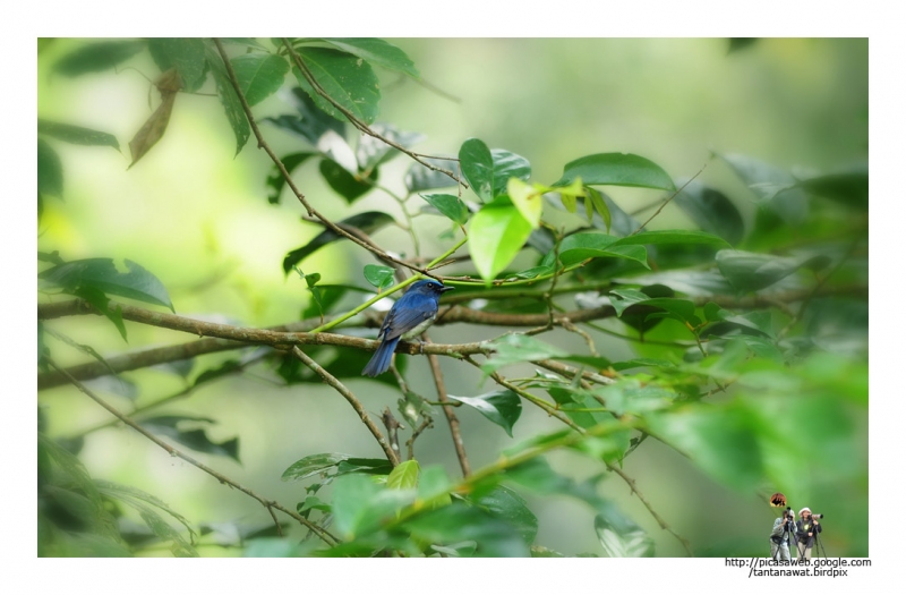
distance from the blue flycatcher bird seen at (406, 322) to the dry brown leaf seen at (156, 117):
42 centimetres
Euclidean the green leaf seen at (109, 280)–the thin twig seen at (194, 462):
21 centimetres
measured depth of the thin twig seen at (194, 462):
107 centimetres
